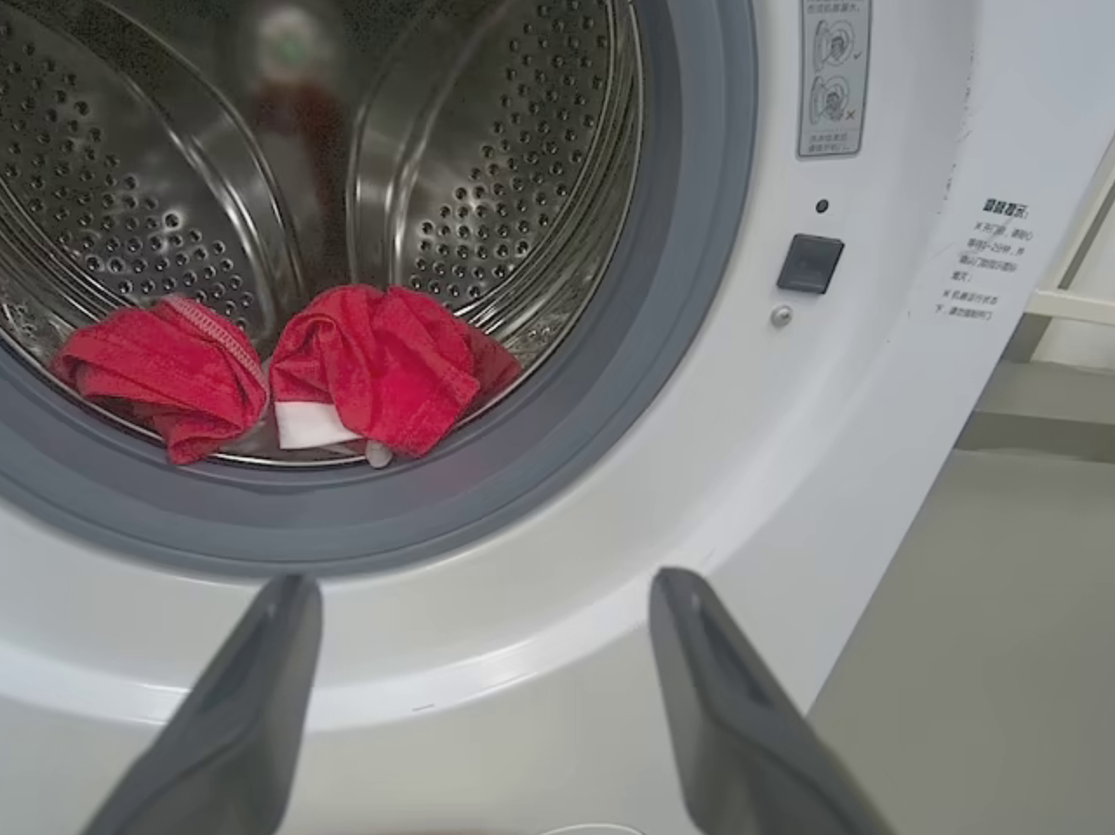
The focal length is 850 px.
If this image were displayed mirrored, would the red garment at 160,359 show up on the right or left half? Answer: right
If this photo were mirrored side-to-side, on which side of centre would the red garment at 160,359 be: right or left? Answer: right
